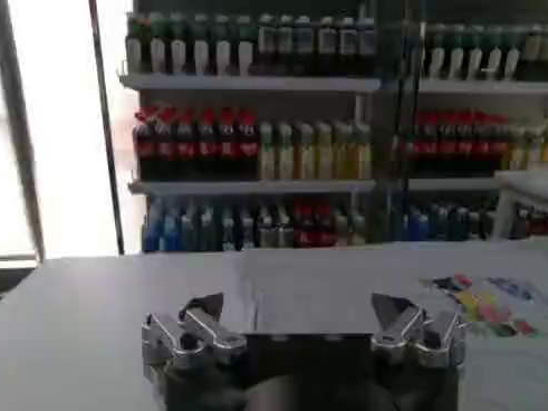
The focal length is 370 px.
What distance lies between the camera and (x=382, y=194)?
134.1cm

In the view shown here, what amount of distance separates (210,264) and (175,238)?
0.825 meters

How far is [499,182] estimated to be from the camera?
1.354m

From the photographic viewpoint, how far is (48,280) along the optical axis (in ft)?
1.659

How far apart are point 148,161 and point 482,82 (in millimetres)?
1232

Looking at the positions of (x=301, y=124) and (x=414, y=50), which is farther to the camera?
(x=301, y=124)

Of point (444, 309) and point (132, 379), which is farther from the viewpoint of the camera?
point (444, 309)

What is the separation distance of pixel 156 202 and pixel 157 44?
2.061 feet

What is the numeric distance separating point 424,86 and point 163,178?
0.982m

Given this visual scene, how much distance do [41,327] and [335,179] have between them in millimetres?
1116

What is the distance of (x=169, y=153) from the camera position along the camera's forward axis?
1281 mm

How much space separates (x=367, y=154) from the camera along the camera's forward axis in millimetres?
1359

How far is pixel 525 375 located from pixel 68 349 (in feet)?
1.487

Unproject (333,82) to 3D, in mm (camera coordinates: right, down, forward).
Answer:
(203, -423, 1267)

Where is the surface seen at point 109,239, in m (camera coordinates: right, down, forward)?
(-0.906, 0.188, 2.033)

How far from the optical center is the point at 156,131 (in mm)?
1273

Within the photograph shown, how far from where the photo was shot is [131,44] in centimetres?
120.4

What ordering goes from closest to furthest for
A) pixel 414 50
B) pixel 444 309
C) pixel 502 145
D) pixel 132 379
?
pixel 132 379
pixel 444 309
pixel 414 50
pixel 502 145

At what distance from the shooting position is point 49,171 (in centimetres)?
189.8

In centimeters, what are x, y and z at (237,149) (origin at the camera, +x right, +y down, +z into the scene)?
(-13.0, -19.8, 130.5)

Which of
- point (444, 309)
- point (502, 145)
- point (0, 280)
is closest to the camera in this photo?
point (444, 309)

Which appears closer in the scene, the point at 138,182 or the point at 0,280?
the point at 138,182

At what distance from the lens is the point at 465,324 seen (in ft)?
1.388
